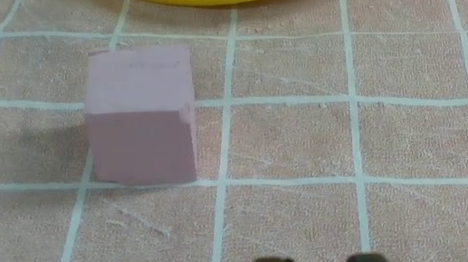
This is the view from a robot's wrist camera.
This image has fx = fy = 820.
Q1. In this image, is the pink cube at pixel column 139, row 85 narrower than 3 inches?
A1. Yes

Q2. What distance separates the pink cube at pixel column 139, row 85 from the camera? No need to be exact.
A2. About 11 inches

